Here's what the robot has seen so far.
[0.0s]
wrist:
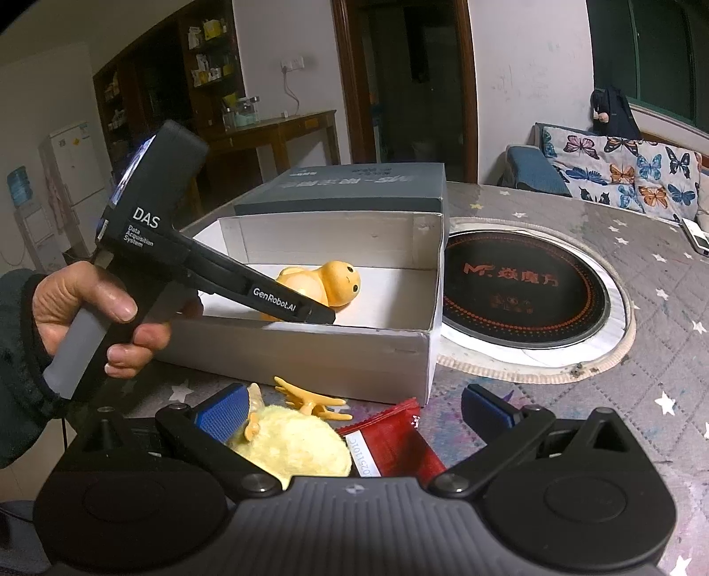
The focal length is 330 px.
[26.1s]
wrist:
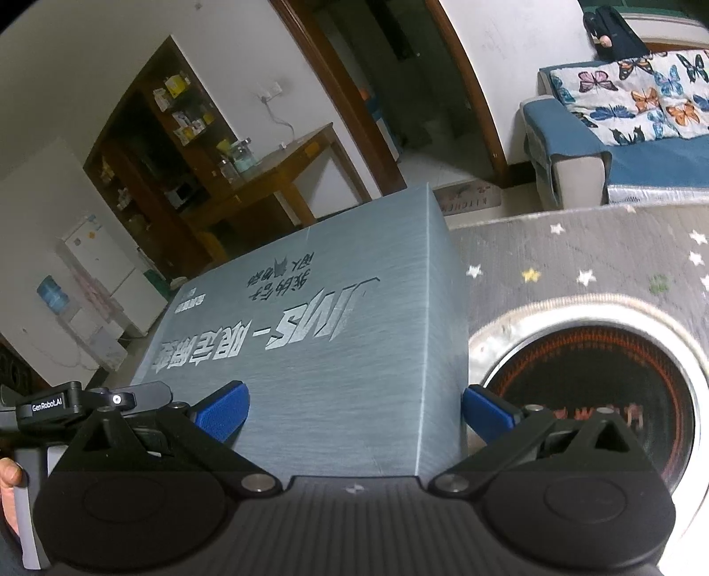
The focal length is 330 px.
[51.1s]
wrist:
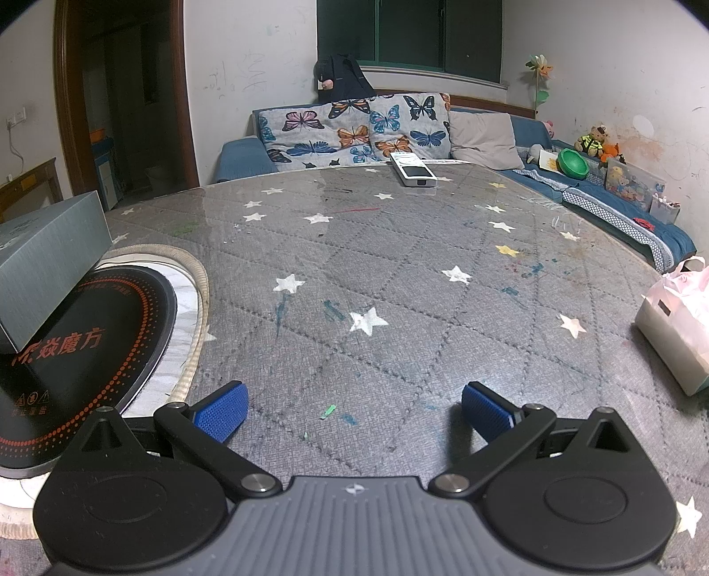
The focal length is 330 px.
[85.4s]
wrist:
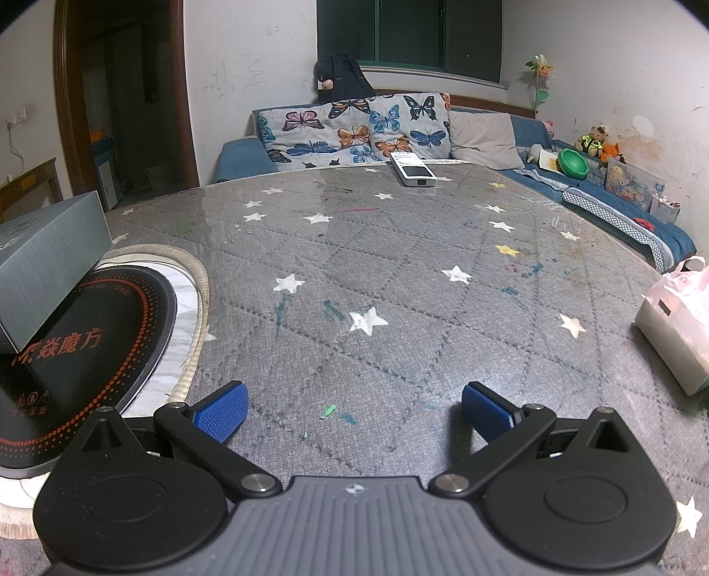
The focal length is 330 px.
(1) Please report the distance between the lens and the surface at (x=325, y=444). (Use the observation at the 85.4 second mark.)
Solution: 0.14 m
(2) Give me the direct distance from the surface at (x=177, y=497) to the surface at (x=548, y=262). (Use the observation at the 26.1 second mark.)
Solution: 0.43 m
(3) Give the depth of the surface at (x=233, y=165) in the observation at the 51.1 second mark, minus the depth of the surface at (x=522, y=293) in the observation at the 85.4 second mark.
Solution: 0.89 m
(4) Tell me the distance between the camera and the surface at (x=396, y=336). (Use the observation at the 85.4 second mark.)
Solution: 0.19 m
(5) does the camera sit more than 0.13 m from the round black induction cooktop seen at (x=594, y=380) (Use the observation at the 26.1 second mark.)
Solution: yes
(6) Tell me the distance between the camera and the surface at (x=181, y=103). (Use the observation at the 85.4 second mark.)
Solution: 1.45 m
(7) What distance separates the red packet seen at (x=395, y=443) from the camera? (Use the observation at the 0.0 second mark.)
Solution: 0.17 m
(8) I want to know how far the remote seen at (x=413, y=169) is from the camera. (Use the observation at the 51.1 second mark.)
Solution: 0.46 m
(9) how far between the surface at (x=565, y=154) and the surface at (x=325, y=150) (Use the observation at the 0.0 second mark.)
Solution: 1.58 m
